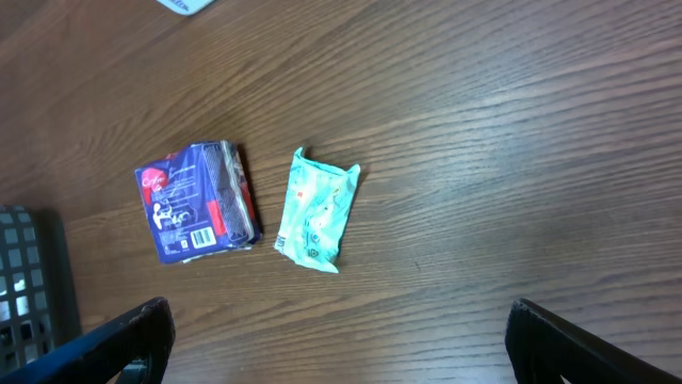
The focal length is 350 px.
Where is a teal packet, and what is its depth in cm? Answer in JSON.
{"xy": [323, 186], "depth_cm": 34.2}
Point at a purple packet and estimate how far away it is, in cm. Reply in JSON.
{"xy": [193, 186], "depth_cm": 37.5}
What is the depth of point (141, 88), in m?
0.49
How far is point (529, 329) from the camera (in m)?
0.08
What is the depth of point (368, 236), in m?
0.35
